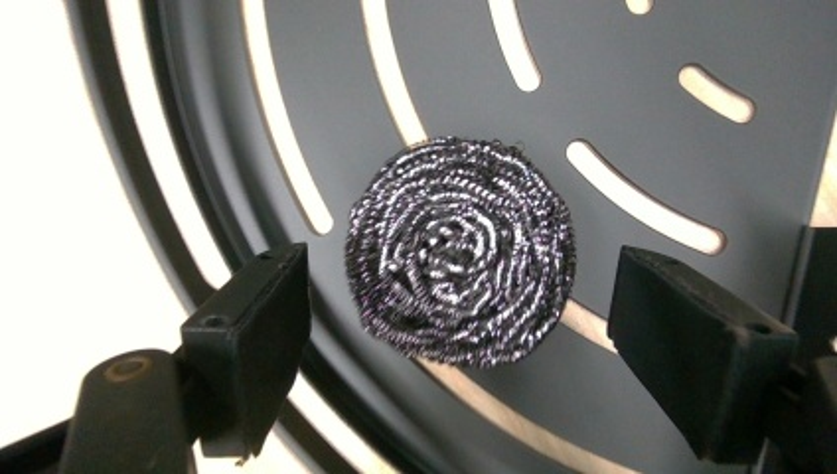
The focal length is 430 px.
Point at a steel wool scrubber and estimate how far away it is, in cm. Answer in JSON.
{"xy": [458, 249], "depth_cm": 10.4}
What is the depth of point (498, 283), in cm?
10.4
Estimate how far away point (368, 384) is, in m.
0.146
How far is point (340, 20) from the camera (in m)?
0.140
